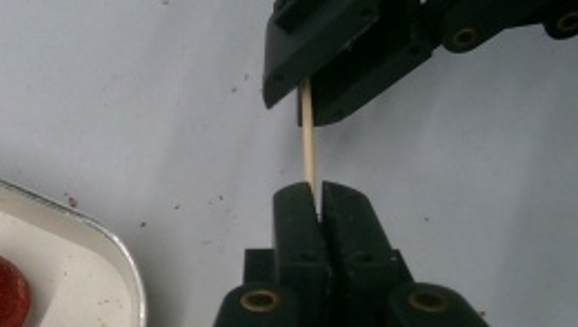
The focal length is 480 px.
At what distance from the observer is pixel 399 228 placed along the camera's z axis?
153 mm

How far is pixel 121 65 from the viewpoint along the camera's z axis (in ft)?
0.56

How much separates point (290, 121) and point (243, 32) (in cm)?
3.8

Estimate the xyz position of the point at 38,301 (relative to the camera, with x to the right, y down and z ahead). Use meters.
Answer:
(-0.077, 0.042, 0.142)

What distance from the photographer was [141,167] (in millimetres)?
159

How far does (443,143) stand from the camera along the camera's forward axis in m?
0.16

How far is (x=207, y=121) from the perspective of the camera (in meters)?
0.16

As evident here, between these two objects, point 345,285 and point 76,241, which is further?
point 76,241

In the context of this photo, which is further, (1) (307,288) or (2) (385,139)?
(2) (385,139)

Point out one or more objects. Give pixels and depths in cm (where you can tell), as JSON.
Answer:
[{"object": "thin wooden skewer", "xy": [307, 145]}, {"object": "small metal tray", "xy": [118, 263], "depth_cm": 13.9}]

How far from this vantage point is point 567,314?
0.476ft

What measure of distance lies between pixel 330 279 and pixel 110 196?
0.337ft

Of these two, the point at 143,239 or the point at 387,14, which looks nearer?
the point at 387,14

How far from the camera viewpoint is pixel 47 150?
0.527 feet

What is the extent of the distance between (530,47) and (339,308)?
0.447ft

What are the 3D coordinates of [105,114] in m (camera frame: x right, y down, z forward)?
(-0.063, -0.017, 0.165)

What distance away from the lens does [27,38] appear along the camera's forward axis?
6.83 inches
